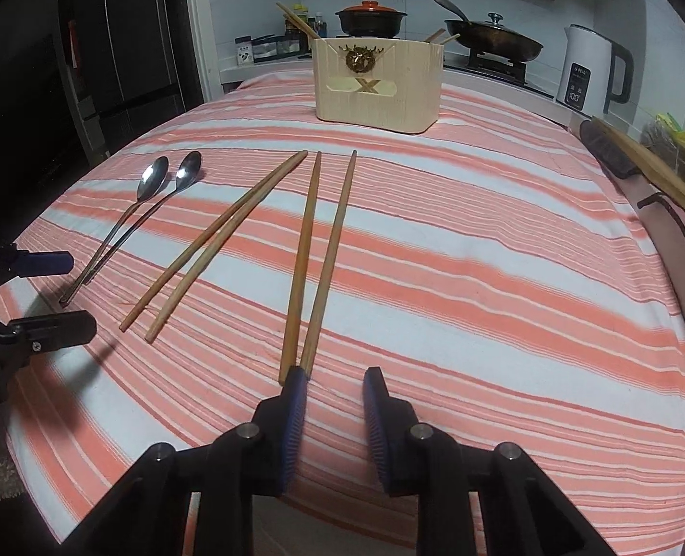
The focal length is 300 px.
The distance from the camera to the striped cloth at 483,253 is 181 millimetres.
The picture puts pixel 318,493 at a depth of 91 millimetres.
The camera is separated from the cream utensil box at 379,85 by 304 millimetres.
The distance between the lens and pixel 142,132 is 979 millimetres.
